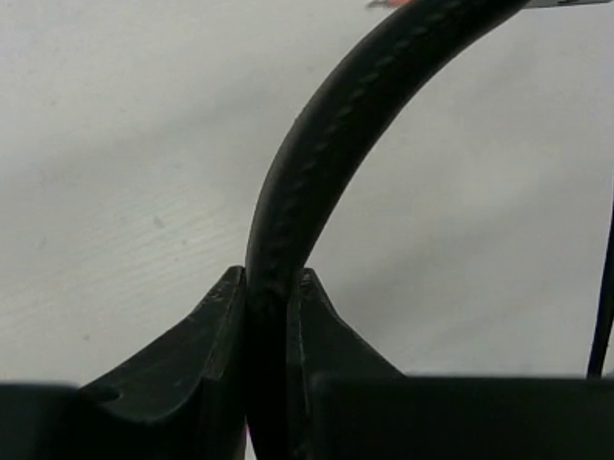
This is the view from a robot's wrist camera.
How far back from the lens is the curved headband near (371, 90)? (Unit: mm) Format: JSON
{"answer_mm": 110}
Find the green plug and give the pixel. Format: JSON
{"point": null}
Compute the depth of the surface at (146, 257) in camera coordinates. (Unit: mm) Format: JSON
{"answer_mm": 360}
